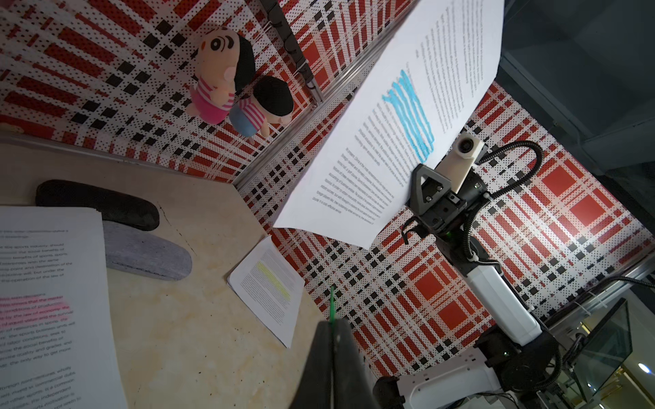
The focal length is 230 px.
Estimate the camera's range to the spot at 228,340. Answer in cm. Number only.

43.0

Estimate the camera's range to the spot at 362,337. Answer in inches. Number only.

32.5

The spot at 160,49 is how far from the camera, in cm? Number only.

43.7

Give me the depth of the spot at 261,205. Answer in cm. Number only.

94.5

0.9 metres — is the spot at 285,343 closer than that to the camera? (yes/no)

yes

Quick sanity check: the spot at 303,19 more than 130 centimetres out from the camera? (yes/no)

no

